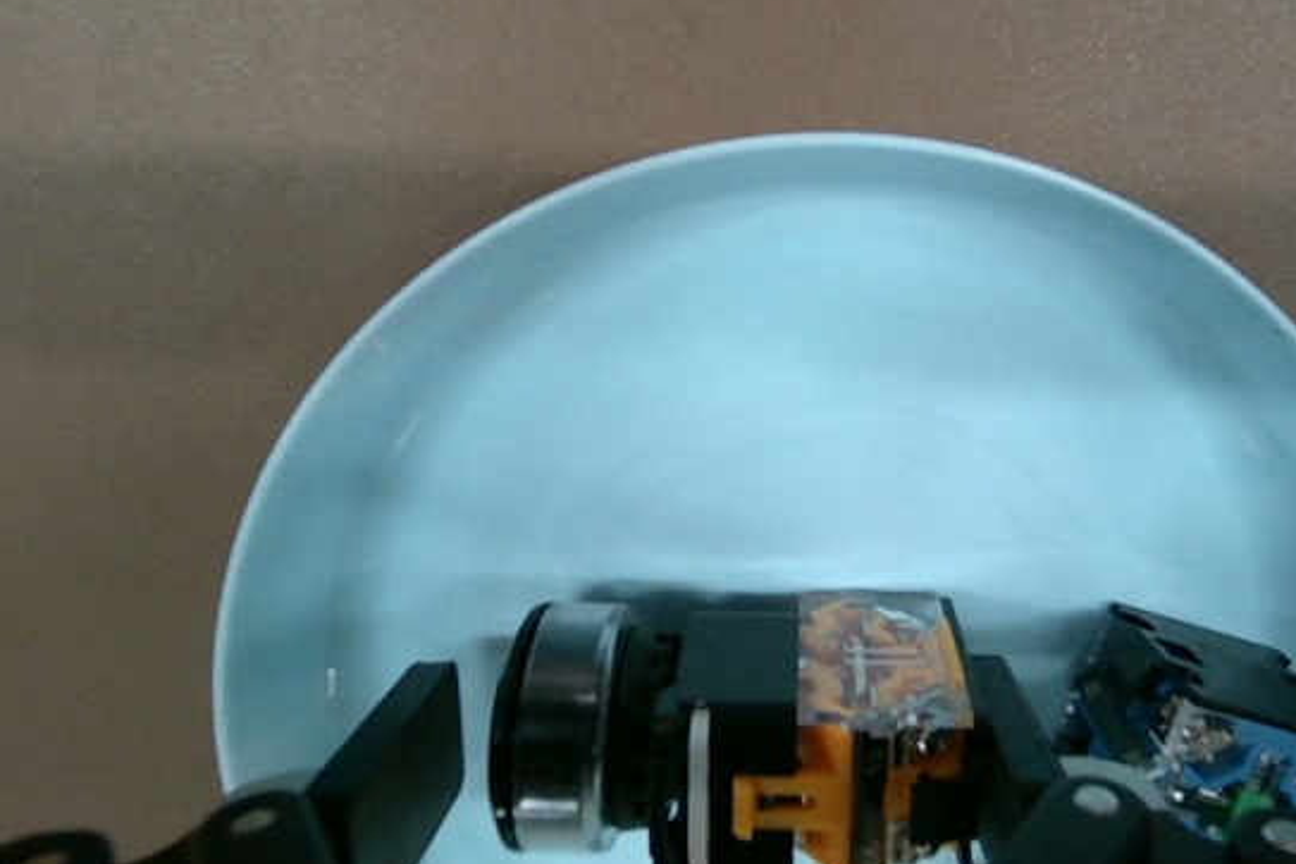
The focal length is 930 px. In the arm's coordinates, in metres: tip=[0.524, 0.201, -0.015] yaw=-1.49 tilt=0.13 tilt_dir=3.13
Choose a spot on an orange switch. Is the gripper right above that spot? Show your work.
Orange switch: at (810, 738)
Going straight down, the gripper lands at: (713, 684)
Gap right in the picture ≈ 0.015 m
Gap up in the picture ≈ 0.018 m (as if seen from straight overhead; perspective puts the point's pixel below the landing spot)
Picture right, in the arm's axes = (cos(yaw), sin(yaw)) = (cos(-1.49), sin(-1.49)) = (0.081, -0.997)
Picture up, in the arm's axes = (-sin(yaw), cos(yaw)) = (0.997, 0.081)
Move = gap right × picture right + gap up × picture up = 0.015 × (0.081, -0.997) + 0.018 × (0.997, 0.081) = (0.019, -0.013) m
Goal = tip + move = (0.524, 0.201) + (0.019, -0.013) = (0.543, 0.188) m
Length of the move = √(0.019² + (-0.013)²) = 0.023 m
Lined up (within 0.02 m)? 0.023 ≥ 0.02, so no
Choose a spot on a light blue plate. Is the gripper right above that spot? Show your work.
Light blue plate: at (812, 347)
Going straight down, the gripper lands at: (713, 684)
Gap right in the picture ≈ 0.018 m
Gap up in the picture ≈ 0.063 m
Picture right, in the arm's axes = (cos(yaw), sin(yaw)) = (cos(-1.49), sin(-1.49)) = (0.081, -0.997)
Picture up, in the arm's axes = (-sin(yaw), cos(yaw)) = (0.997, 0.081)
Move = gap right × picture right + gap up × picture up = 0.018 × (0.081, -0.997) + 0.063 × (0.997, 0.081) = (0.064, -0.013) m
Goal = tip + move = (0.524, 0.201) + (0.064, -0.013) = (0.588, 0.188) m
Length of the move = √(0.064² + (-0.013)²) = 0.065 m
Lined up (within 0.02 m)? 0.065 ≥ 0.02, so no
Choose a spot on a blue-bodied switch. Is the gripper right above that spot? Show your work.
Blue-bodied switch: at (1223, 729)
Going straight down, the gripper lands at: (713, 684)
Gap right in the picture ≈ 0.075 m
Gap up in the picture ≈ 0.012 m (as if seen from straight overhead; perspective puts the point's pixel below the landing spot)
Picture right, in the arm's axes = (cos(yaw), sin(yaw)) = (cos(-1.49), sin(-1.49)) = (0.081, -0.997)
Picture up, in the arm's axes = (-sin(yaw), cos(yaw)) = (0.997, 0.081)
Move = gap right × picture right + gap up × picture up = 0.075 × (0.081, -0.997) + 0.012 × (0.997, 0.081) = (0.018, -0.074) m
Goal = tip + move = (0.524, 0.201) + (0.018, -0.074) = (0.542, 0.127) m
Length of the move = √(0.018² + (-0.074)²) = 0.076 m
Lined up (within 0.02 m)? 0.076 ≥ 0.02, so no
